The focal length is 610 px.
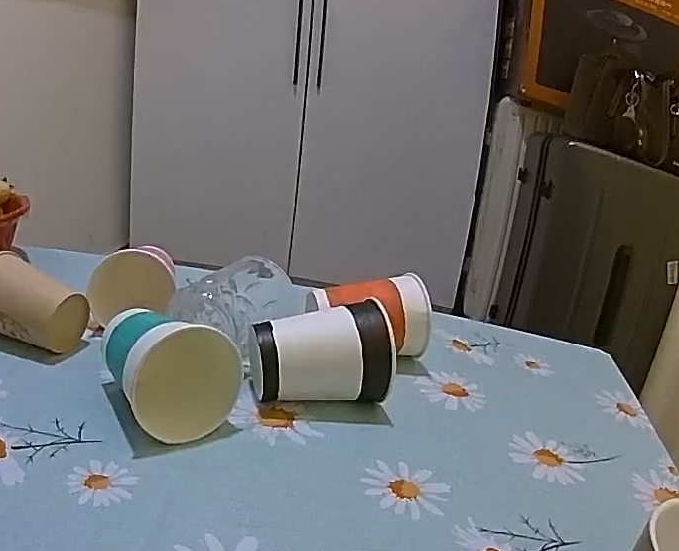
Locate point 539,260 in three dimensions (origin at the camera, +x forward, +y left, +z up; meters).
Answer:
(1.271, -0.431, 0.050)

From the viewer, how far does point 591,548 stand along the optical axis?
32.8 cm

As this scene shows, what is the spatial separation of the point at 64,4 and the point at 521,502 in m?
1.455

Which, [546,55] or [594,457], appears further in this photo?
[546,55]

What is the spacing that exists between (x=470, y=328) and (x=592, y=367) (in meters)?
0.139

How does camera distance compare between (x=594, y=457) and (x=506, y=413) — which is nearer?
(x=594, y=457)

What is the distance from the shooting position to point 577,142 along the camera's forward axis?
117.9 centimetres

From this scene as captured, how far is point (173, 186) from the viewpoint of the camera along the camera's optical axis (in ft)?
5.849

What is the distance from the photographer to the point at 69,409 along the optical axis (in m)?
0.369

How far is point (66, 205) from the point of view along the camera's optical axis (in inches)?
58.25

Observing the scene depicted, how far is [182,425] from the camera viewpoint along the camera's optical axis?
0.353 metres

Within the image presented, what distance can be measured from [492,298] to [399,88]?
0.616m

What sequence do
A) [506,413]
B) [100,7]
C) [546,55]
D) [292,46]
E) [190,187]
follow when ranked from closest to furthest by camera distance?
[506,413]
[546,55]
[100,7]
[292,46]
[190,187]

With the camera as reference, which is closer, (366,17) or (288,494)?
(288,494)

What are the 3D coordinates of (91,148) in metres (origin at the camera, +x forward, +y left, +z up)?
(1.574, 0.655, 0.378)

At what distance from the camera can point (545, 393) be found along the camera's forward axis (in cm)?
52.2

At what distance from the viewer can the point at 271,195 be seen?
177.0 centimetres

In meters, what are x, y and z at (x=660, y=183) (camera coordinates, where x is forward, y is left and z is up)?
(1.154, -0.681, 0.232)

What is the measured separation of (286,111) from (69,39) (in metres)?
0.619

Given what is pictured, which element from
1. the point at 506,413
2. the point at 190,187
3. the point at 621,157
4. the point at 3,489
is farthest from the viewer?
the point at 190,187

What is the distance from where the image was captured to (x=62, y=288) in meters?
0.437

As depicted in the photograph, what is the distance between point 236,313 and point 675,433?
42.53 inches

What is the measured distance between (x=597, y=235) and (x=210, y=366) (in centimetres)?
105.8
